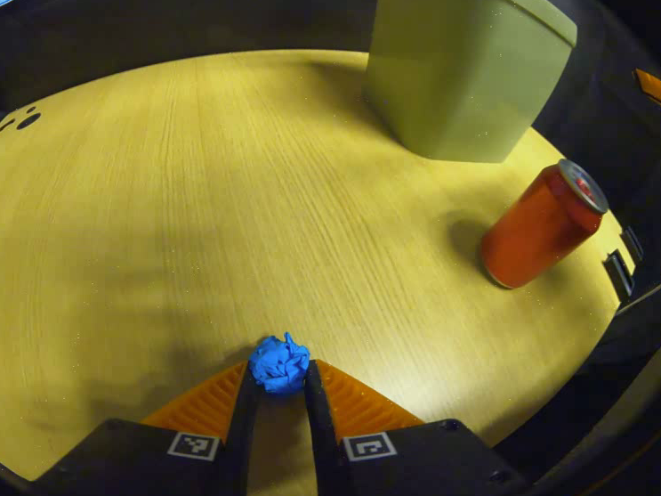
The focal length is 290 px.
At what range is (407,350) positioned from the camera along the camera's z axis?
16.5 cm

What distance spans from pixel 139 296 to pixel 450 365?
0.208 m

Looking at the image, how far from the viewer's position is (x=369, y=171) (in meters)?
0.253

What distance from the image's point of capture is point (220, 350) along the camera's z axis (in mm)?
142

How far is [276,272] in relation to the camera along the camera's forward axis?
0.584 ft

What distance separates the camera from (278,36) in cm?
40.1

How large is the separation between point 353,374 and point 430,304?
76 mm

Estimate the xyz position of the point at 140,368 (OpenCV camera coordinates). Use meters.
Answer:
(-0.105, 0.081, 0.123)

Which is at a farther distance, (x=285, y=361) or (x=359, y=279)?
(x=359, y=279)

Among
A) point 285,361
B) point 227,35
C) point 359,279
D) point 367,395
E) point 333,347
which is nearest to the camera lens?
point 367,395

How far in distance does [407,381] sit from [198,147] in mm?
276

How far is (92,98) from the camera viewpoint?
0.271 metres

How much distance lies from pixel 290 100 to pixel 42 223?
32.1 cm

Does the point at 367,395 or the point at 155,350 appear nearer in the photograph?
the point at 367,395

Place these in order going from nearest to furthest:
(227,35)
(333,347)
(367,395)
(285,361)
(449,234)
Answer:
(367,395) → (285,361) → (333,347) → (449,234) → (227,35)

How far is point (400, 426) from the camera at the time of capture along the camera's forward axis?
7.8cm

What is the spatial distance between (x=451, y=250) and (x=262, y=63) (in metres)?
0.444

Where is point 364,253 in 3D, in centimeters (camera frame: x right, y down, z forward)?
(2.4, 0.4, 20.0)

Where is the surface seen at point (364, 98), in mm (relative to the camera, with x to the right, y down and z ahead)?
(56, -233, 346)

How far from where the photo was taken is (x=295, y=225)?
202 mm

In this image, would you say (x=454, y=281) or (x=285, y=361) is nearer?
(x=285, y=361)

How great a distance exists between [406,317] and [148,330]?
162 mm

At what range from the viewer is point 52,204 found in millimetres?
163
